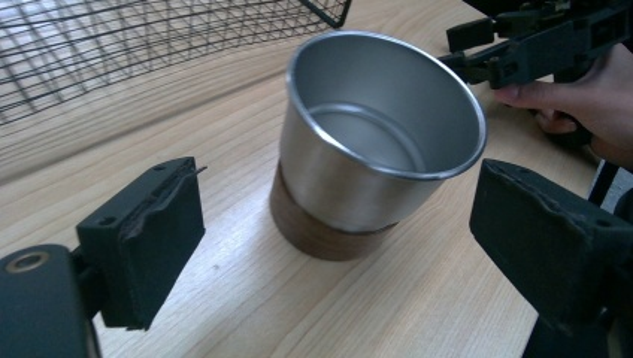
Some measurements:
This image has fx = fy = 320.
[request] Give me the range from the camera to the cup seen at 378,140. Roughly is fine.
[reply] 162 millimeters
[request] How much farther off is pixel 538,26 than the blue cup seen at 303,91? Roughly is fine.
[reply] No blue cup visible
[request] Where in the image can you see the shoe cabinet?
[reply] Not in view
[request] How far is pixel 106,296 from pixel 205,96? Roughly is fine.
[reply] 171 millimeters
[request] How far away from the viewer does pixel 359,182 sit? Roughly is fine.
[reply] 106 millimeters
